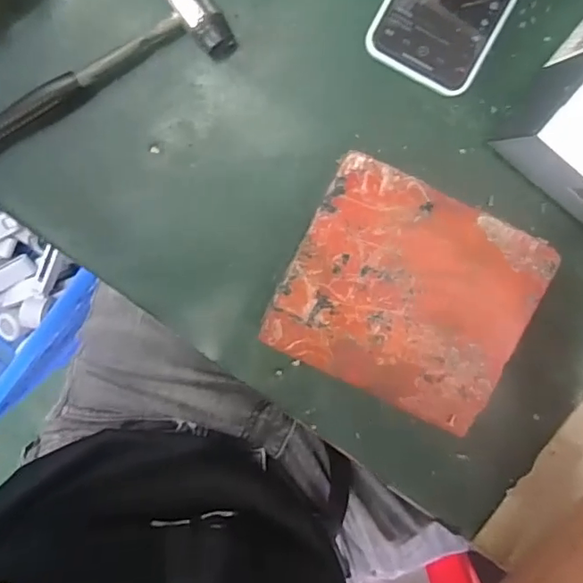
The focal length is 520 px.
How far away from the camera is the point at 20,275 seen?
1051mm

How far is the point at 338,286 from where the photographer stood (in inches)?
12.58

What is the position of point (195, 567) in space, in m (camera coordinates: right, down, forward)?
(-0.056, 0.159, 0.338)

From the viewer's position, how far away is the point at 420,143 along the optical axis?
0.339m

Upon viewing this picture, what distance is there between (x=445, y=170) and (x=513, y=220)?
5.8 centimetres

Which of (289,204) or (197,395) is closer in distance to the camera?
(289,204)

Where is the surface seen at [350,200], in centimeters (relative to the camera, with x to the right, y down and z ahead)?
(3.5, -5.5, 30.7)

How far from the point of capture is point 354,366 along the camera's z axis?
0.330 m

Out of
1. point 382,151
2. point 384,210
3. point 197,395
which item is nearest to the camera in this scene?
point 384,210

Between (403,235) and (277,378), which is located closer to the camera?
(403,235)

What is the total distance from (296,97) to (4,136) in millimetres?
190

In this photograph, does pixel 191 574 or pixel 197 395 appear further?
pixel 197 395

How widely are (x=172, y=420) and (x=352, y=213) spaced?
11.79 inches

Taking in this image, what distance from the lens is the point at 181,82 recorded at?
0.333 m

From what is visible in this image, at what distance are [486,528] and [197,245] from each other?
0.286 metres

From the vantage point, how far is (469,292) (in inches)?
12.64

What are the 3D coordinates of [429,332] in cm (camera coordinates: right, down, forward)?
(8.5, 2.3, 32.7)

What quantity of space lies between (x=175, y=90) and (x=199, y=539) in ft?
0.955

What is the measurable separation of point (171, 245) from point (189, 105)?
94 millimetres

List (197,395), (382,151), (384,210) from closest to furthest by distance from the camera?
1. (384,210)
2. (382,151)
3. (197,395)

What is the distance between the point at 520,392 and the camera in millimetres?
386

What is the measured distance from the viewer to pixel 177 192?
1.138ft

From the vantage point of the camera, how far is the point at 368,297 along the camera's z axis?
0.321 m
